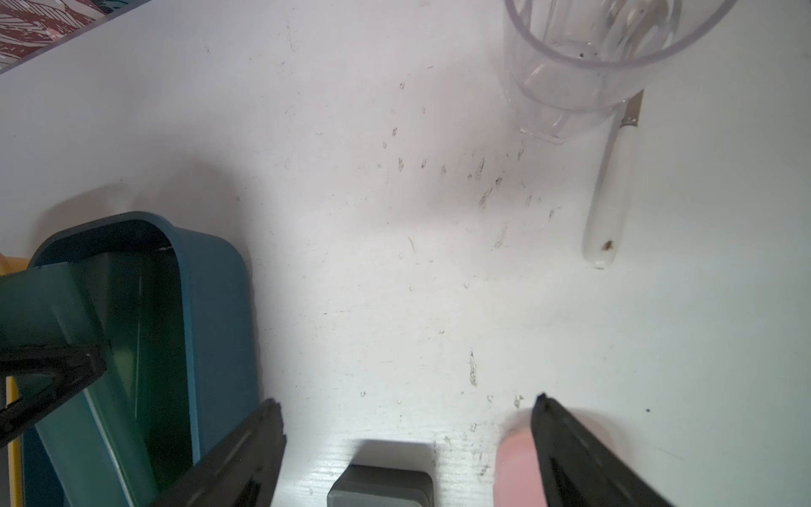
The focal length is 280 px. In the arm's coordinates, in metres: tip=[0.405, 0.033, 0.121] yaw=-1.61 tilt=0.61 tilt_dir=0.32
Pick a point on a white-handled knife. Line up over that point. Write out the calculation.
White-handled knife: at (609, 197)
Going straight down, the gripper lands at: (444, 344)
Offset right in the picture ≈ 0.105 m
Offset up in the picture ≈ 0.090 m
Picture right, in the arm's axes = (cos(yaw), sin(yaw)) = (cos(-1.61), sin(-1.61)) = (-0.039, -0.999)
Picture up, in the arm's axes = (-sin(yaw), cos(yaw)) = (0.999, -0.039)
Move = offset right · picture right + offset up · picture up = 0.105 · (-0.039, -0.999) + 0.090 · (0.999, -0.039) = (0.086, -0.108) m
Target = tip + move = (0.405, 0.033) + (0.086, -0.108) = (0.491, -0.075) m
Distance to move = √(0.086² + (-0.108)²) = 0.138 m
Lined up before the move (within 0.02 m)? 0.138 ≥ 0.02, so no
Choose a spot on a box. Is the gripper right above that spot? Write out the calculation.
Box: at (220, 285)
Going straight down, the gripper lands at: (444, 344)
Offset right in the picture ≈ -0.158 m
Offset up in the picture ≈ 0.037 m
Picture right, in the arm's axes = (cos(yaw), sin(yaw)) = (cos(-1.61), sin(-1.61)) = (-0.039, -0.999)
Picture up, in the arm's axes = (-sin(yaw), cos(yaw)) = (0.999, -0.039)
Move = offset right · picture right + offset up · picture up = -0.158 · (-0.039, -0.999) + 0.037 · (0.999, -0.039) = (0.043, 0.156) m
Target = tip + move = (0.405, 0.033) + (0.043, 0.156) = (0.448, 0.189) m
Distance to move = √(0.043² + 0.156²) = 0.162 m
Lined up (within 0.02 m)? 0.162 ≥ 0.02, so no
